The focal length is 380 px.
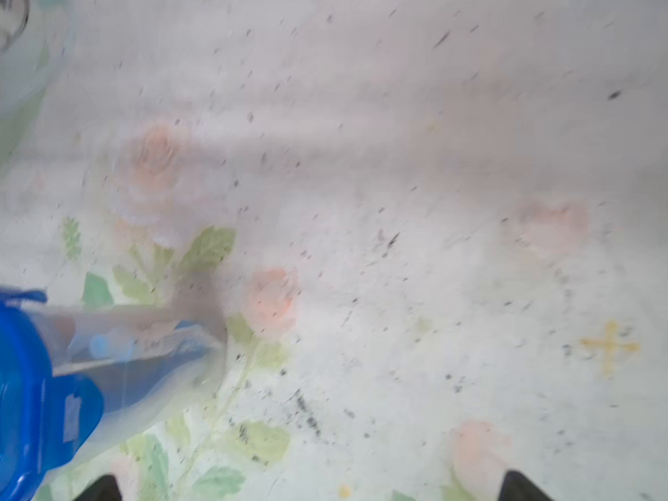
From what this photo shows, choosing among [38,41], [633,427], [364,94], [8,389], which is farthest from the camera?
[38,41]

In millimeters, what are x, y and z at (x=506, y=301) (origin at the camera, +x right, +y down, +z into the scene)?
(99, 28, 225)

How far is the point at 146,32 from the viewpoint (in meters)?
0.310

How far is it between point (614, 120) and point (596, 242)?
6.0cm

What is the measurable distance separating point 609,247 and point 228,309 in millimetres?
238

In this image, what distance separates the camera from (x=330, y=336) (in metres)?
0.254

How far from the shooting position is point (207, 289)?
0.925 ft

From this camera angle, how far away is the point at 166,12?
30.5 cm

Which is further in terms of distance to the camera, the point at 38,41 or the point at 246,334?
the point at 38,41

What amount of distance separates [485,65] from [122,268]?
0.980 ft

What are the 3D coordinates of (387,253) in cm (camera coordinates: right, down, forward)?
(3.3, 0.3, 24.6)

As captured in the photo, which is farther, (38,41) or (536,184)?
(38,41)

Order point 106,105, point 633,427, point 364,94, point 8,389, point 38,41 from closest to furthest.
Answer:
1. point 8,389
2. point 633,427
3. point 364,94
4. point 106,105
5. point 38,41

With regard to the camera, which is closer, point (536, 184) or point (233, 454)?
point (536, 184)

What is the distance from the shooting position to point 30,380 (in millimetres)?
134

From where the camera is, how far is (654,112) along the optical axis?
0.695 ft

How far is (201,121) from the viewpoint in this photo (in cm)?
29.1

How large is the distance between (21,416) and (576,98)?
0.984 feet

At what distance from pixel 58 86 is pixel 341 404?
36.0 centimetres

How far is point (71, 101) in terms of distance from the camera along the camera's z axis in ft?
1.086

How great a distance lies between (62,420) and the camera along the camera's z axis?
0.476 feet

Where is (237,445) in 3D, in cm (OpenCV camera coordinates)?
(-7.3, 13.5, 26.9)

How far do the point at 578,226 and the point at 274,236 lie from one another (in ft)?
0.601
